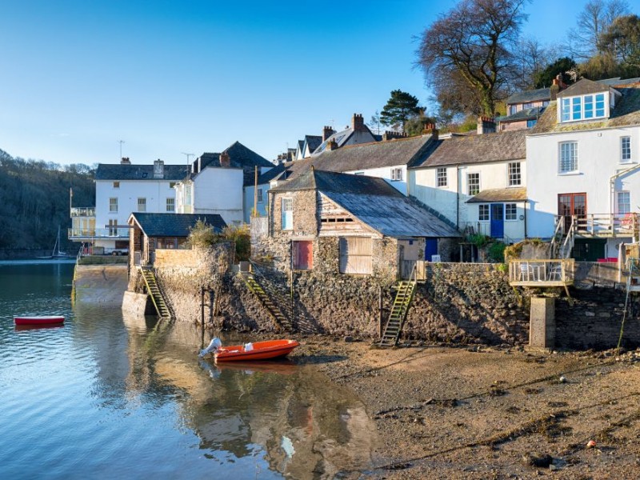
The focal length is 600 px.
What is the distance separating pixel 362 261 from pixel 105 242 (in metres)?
48.0

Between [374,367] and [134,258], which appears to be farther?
[134,258]

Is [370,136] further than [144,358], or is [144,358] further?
[370,136]

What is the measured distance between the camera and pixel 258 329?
3148 cm

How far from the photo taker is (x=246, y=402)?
1978cm

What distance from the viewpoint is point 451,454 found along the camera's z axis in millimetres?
14539

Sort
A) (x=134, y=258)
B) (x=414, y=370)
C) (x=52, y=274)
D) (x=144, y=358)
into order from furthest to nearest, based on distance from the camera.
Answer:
(x=52, y=274) > (x=134, y=258) > (x=144, y=358) > (x=414, y=370)

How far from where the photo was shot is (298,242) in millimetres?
31344

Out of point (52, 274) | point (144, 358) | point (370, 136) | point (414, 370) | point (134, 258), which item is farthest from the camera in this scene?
point (52, 274)

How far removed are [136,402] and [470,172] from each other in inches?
906

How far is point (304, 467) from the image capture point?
47.9ft

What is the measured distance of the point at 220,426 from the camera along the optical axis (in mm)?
17578

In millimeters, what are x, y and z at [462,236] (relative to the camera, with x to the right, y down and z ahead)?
(8082, -204, 33844)

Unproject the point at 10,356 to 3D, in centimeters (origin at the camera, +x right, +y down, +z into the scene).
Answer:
(-1439, 540, 2775)

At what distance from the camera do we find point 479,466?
13852 millimetres

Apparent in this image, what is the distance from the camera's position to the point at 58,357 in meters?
27.3

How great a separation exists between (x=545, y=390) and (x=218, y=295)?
63.0 ft

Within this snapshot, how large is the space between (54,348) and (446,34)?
1759 inches

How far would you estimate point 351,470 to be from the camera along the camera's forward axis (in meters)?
14.3

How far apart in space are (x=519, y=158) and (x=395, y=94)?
37.9 m

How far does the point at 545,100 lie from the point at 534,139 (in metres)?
28.1

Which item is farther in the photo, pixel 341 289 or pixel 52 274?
pixel 52 274

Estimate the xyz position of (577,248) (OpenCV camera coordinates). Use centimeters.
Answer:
(1250, 41, 2906)
